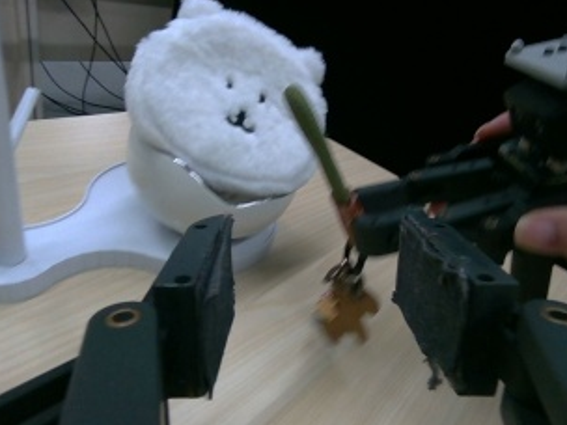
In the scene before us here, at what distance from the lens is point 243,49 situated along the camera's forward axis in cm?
29.6

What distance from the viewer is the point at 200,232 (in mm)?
94

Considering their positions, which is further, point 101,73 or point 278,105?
point 101,73

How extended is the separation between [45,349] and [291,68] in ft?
0.818

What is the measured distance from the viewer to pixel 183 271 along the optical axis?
76 millimetres

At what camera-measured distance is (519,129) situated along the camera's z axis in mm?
222

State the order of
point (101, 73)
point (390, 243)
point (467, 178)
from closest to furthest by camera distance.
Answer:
point (390, 243) < point (467, 178) < point (101, 73)

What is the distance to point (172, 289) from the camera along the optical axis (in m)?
0.071

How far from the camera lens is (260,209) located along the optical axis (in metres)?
0.292

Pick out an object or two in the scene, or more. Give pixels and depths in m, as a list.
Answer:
- gold charm (342, 310): 0.255 m

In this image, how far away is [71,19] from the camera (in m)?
1.571

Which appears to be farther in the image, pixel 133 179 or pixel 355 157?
pixel 355 157

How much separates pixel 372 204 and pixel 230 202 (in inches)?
3.83

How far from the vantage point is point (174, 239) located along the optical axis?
0.317 m

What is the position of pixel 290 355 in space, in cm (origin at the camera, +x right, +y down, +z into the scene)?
(0.4, 9.6, 27.2)

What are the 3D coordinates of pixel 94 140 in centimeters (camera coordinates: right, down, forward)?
(-20.9, -7.9, 44.7)

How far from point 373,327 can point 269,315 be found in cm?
8.4

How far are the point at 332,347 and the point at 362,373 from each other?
2.7cm
